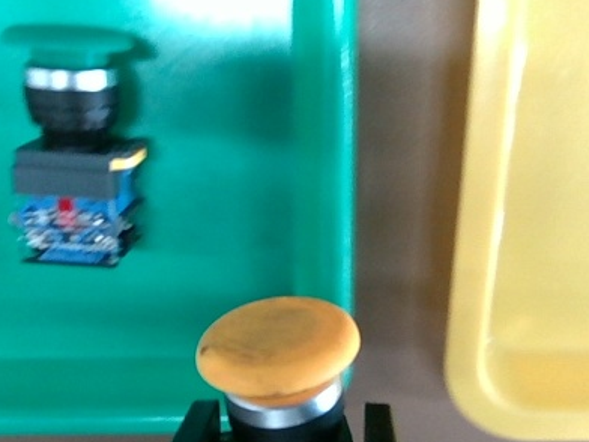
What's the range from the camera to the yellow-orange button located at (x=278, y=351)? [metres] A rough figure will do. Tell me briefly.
Roughly 0.13 m from the viewpoint.
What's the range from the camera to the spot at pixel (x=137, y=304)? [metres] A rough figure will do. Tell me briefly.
Roughly 0.24 m from the viewpoint.
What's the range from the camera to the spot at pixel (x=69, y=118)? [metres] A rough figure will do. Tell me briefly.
Roughly 0.19 m from the viewpoint.
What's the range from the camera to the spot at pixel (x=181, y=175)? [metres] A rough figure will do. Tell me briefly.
Roughly 0.22 m from the viewpoint.
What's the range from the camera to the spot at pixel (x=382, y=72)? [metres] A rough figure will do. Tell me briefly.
Roughly 0.21 m from the viewpoint.
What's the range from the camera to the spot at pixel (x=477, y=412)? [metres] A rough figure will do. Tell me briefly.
Roughly 0.22 m from the viewpoint.
